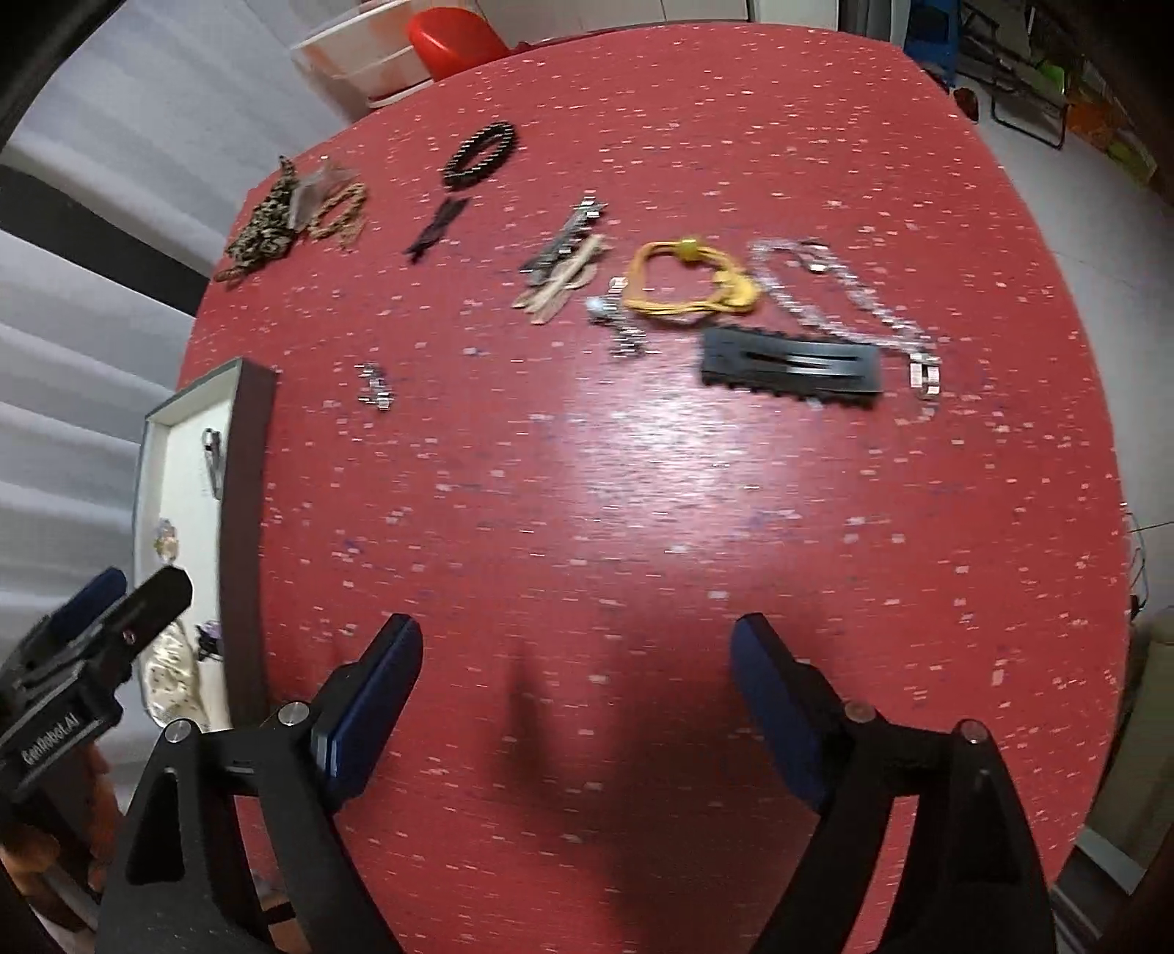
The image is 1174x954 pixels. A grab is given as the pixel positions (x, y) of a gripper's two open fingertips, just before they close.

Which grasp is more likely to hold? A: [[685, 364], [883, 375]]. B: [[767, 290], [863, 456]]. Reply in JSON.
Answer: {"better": "A", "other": "blocked"}

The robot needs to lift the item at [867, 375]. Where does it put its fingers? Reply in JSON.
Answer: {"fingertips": [[685, 355], [883, 381]]}

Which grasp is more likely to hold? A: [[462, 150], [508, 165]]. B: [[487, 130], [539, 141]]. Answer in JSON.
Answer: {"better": "A", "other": "slips"}

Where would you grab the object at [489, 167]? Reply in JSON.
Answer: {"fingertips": [[440, 198], [522, 122]]}

